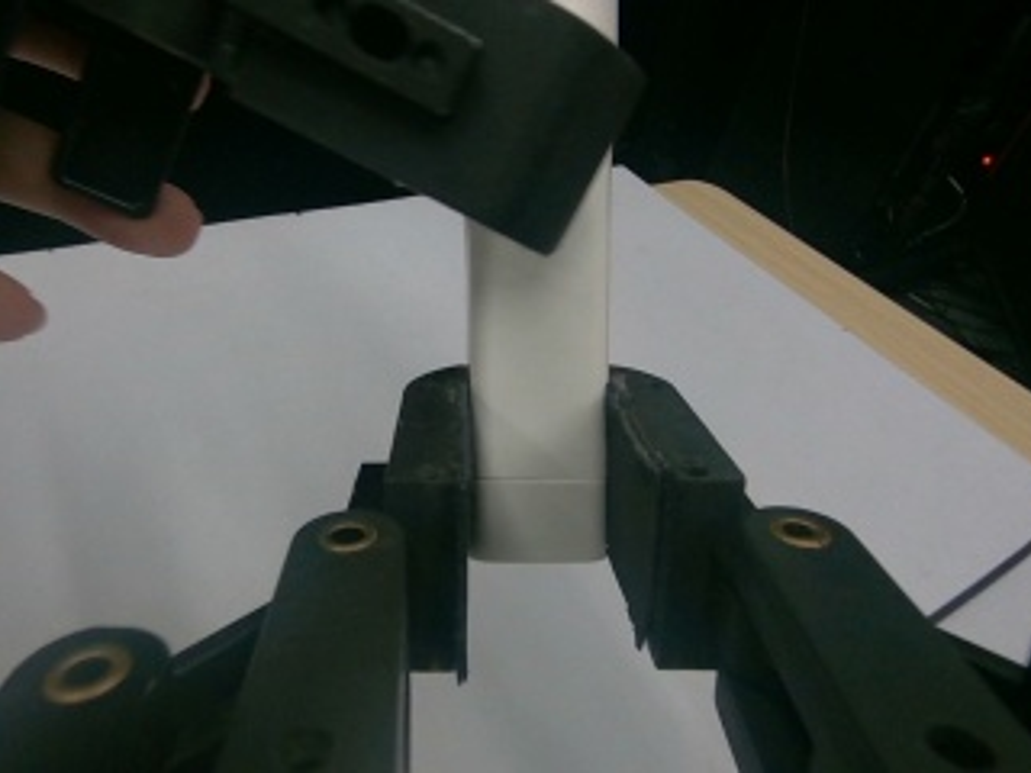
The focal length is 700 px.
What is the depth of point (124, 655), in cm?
5.6
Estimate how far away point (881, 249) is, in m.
1.621
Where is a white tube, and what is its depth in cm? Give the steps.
Pixel: (536, 297)
Endpoints: (472, 362), (607, 362)
Size in the image = 607 − 472 = 135 px
Physical size ≈ 1.8 cm
Depth = focal length × physical size / size in the image = 700 × 1.8 / 135 = 9.3 cm
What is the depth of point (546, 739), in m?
0.202
